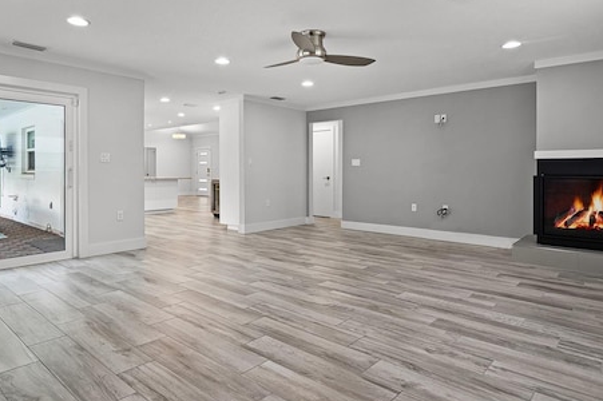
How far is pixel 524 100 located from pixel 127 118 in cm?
565

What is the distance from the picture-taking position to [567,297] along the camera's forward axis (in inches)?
148

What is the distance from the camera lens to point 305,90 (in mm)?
6328

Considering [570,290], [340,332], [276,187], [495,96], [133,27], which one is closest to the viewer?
[340,332]

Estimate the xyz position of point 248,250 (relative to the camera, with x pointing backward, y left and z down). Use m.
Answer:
(-5.43, 0.77, 0.69)

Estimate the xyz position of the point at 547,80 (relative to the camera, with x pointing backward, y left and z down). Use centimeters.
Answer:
(-492, -297, -148)

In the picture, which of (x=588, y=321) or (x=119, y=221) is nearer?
(x=588, y=321)

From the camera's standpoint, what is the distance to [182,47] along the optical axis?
3934 mm

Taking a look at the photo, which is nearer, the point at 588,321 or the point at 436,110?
the point at 588,321

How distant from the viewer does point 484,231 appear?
629cm

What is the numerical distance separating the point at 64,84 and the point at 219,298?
3285mm

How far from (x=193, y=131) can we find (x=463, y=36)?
1173cm

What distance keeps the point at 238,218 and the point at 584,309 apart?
4959 mm

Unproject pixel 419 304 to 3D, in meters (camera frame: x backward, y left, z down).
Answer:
(-3.43, -0.97, 0.85)

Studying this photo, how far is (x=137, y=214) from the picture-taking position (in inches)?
207

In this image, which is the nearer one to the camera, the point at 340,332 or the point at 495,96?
the point at 340,332

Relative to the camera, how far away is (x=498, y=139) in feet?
20.0

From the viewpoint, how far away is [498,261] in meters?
5.15

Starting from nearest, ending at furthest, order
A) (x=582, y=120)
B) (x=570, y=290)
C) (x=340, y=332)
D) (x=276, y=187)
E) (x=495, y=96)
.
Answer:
1. (x=340, y=332)
2. (x=570, y=290)
3. (x=582, y=120)
4. (x=495, y=96)
5. (x=276, y=187)

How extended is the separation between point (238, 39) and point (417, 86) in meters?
3.54

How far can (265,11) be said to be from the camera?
307cm

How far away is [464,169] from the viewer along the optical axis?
21.0 ft

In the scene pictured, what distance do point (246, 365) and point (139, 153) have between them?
152 inches
